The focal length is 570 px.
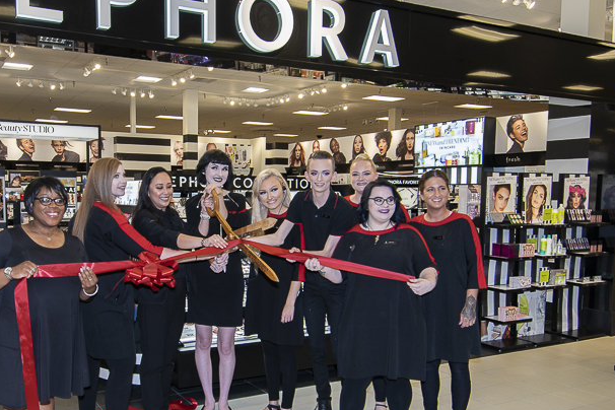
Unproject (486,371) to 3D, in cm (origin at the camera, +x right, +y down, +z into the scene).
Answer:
(159, 152, 535)

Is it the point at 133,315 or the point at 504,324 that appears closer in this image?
the point at 133,315

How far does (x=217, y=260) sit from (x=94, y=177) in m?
0.86

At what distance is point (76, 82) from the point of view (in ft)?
43.3

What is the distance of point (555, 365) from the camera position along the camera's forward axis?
5672mm

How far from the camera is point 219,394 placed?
3.85 metres

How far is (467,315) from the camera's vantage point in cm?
364

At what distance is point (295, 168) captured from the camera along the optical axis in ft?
42.3

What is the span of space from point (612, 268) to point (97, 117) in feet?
55.2

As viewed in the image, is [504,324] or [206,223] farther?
[504,324]

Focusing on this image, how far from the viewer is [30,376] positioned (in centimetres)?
253

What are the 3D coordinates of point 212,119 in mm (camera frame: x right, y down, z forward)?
(-3392, -3011, 20187)

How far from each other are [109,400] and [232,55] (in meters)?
2.52

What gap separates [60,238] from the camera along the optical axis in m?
2.75

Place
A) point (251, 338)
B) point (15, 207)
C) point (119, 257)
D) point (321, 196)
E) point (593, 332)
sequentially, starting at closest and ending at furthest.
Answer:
point (119, 257)
point (321, 196)
point (251, 338)
point (593, 332)
point (15, 207)

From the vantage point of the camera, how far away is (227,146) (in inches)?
454

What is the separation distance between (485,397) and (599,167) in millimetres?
3815

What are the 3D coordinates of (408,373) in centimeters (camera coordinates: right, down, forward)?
(55, 95, 324)

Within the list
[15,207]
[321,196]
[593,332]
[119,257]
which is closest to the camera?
[119,257]

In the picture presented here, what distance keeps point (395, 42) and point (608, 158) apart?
11.9 ft

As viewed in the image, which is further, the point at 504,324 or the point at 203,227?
the point at 504,324

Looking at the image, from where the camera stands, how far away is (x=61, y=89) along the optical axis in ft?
46.3

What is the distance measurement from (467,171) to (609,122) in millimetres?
1763
